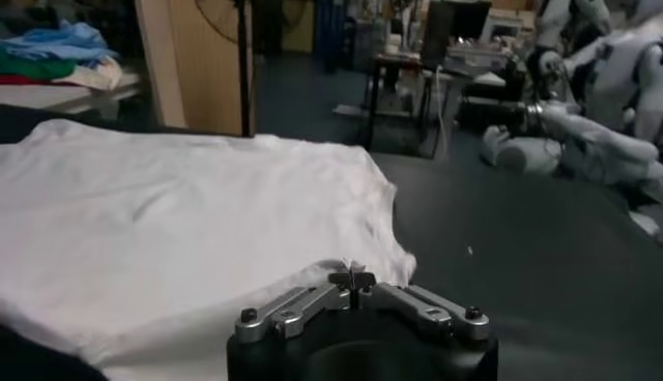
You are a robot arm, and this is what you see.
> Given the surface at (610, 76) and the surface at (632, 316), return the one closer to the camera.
the surface at (632, 316)
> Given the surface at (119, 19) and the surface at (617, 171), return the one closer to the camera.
the surface at (617, 171)
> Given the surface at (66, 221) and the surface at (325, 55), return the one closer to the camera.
the surface at (66, 221)
